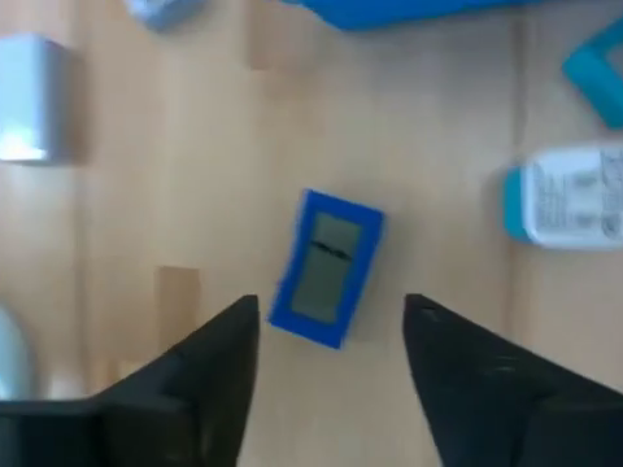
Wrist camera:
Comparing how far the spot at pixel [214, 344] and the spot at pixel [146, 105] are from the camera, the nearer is the spot at pixel [214, 344].
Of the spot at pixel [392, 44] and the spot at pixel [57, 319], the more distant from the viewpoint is the spot at pixel [57, 319].
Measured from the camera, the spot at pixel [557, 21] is 172 millimeters away.
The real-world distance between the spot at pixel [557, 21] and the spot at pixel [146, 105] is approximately 189 millimeters.
